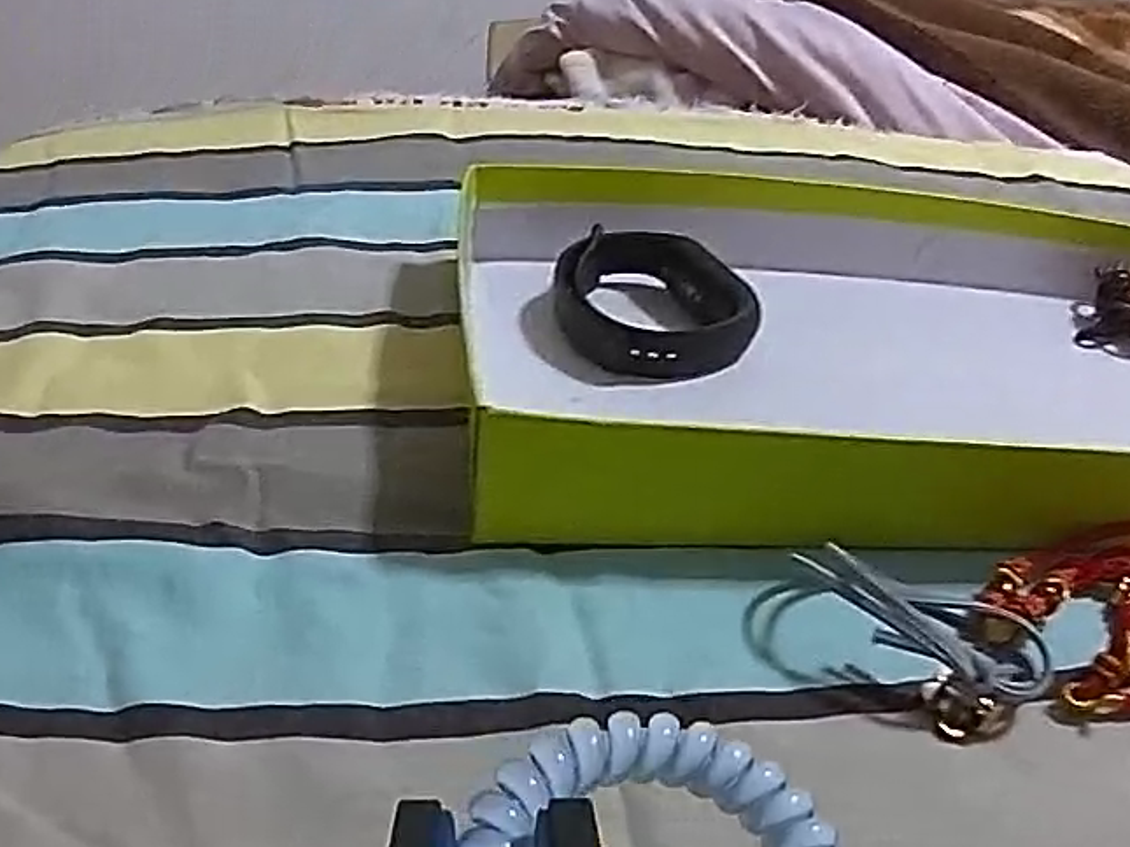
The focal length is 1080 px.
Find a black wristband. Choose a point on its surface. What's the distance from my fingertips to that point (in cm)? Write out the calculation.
Where the fingertips would meet: pixel (499, 831), depth ≈ 13.1 cm
Black wristband: pixel (712, 293), depth ≈ 30.7 cm
Ahead = object depth - fingertip depth = 30.7 - 13.1 = 17.6 cm
Right of the fingertips ≈ 6.2 cm
Down from the fingertips ≈ -11.0 cm
Straight-line distance = √(ahead² + right² + down²) = √(17.6² + 6.2² + (-11.0)²) = 21.7 cm
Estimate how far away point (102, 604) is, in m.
0.218
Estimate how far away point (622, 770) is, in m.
0.133
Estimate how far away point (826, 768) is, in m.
0.197
